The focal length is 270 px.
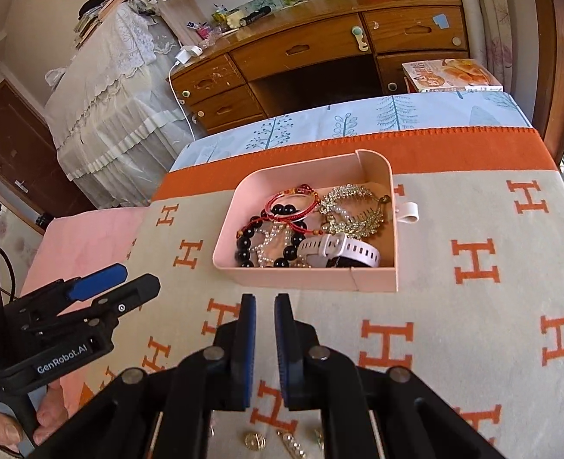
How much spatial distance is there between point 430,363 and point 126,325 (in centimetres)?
39.1

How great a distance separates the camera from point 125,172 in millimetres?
1424

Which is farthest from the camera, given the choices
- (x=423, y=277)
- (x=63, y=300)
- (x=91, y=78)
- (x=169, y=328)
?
(x=91, y=78)

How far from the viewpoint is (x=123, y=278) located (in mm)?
206

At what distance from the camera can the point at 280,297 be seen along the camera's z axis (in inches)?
4.63

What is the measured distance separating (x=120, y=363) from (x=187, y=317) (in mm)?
148

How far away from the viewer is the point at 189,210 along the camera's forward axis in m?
0.406

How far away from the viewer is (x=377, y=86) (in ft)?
3.051

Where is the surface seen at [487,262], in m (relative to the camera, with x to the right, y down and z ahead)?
(0.189, 0.029, 0.185)

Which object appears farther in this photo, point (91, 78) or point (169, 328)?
point (91, 78)

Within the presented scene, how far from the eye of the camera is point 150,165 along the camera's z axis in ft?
4.480

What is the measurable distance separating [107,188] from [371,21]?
6.183 feet

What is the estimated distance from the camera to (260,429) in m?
0.188

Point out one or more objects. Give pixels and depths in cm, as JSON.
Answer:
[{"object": "gold pin", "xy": [297, 451], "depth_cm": 16.5}, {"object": "white watch", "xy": [338, 252], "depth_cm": 19.3}, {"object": "gold button", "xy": [254, 440], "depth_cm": 18.1}, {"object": "pink tray", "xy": [306, 278], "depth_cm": 22.6}]

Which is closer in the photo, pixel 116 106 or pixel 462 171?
pixel 462 171

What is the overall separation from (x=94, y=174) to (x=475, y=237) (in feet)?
6.669

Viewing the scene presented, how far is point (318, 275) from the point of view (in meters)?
0.216

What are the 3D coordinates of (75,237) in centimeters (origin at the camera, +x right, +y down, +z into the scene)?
(-95.4, 3.2, 94.9)
